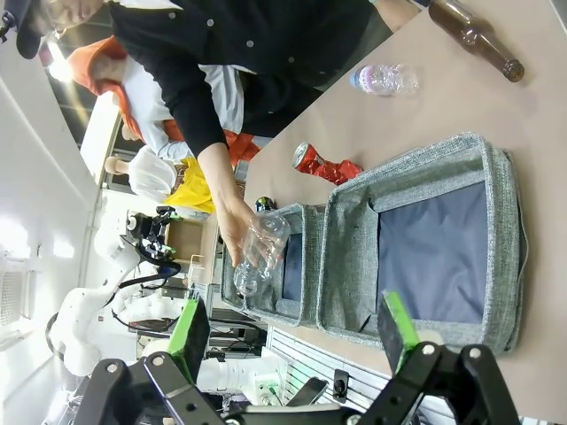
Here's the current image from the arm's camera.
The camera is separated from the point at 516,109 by 0.283 m.
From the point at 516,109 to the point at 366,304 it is 0.350 m.
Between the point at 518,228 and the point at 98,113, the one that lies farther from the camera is the point at 98,113.
